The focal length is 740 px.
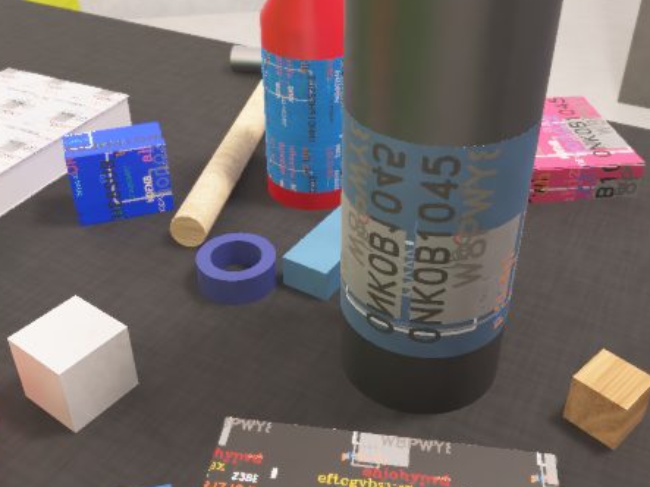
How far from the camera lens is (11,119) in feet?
1.914

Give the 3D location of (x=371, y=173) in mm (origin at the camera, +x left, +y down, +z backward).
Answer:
(-20, -30, -311)

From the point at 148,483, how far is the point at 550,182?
1.129 ft

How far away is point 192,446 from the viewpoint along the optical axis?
1.195 ft

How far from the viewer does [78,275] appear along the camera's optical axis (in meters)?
0.473

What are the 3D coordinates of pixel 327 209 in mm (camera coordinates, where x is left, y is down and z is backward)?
(-2, -25, -535)

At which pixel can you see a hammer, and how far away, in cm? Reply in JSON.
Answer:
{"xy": [225, 162], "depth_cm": 54.1}

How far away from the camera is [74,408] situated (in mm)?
364

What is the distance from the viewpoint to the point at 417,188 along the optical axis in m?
0.302

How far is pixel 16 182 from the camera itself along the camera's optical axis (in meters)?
0.535

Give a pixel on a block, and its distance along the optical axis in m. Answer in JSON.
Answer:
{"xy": [74, 361], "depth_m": 0.354}

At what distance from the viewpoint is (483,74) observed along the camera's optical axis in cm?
27.1

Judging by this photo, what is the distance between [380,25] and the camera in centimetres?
27.2

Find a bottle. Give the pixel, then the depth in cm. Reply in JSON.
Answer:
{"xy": [304, 69], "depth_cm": 46.9}
